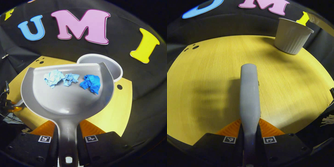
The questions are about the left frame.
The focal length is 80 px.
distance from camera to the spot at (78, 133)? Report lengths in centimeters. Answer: The depth is 8.0 cm.
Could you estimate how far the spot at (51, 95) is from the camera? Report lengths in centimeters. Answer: Estimated at 15.2 cm.
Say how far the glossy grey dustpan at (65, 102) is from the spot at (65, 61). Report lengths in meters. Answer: About 0.449 m.
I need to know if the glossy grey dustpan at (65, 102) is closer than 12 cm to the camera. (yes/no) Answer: No
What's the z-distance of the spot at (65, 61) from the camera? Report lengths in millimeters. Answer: Maybe 523 mm.
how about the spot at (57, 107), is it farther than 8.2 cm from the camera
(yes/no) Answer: Yes
